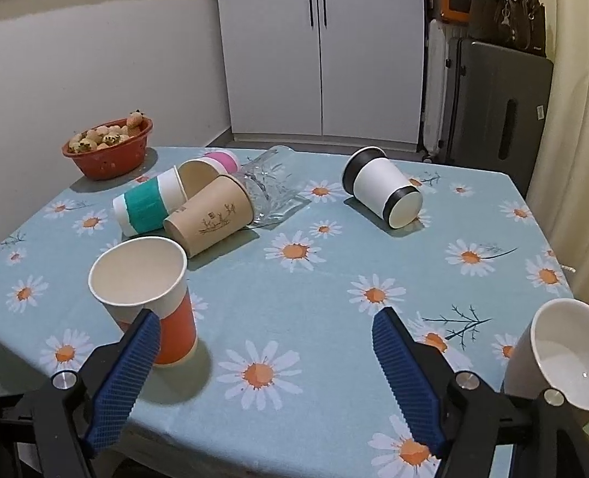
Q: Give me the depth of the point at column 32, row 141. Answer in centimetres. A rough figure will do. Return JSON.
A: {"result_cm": 63}
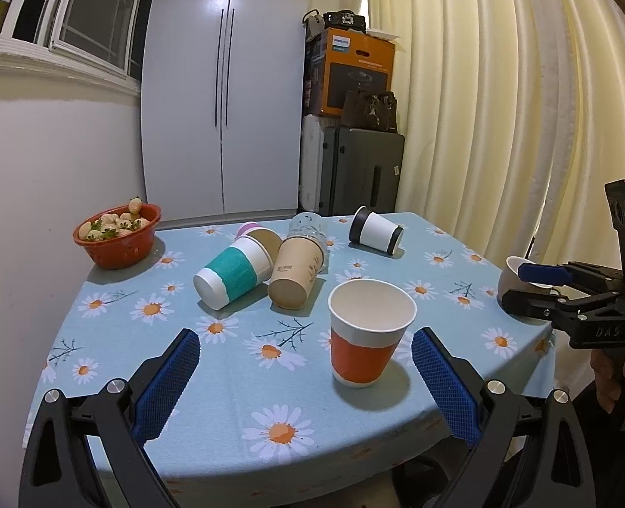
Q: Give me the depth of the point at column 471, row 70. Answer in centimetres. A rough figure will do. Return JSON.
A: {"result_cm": 78}
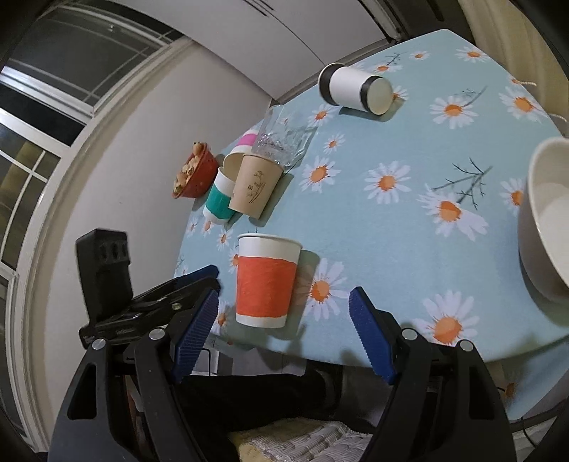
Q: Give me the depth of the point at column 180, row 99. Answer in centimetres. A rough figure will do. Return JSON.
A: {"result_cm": 92}
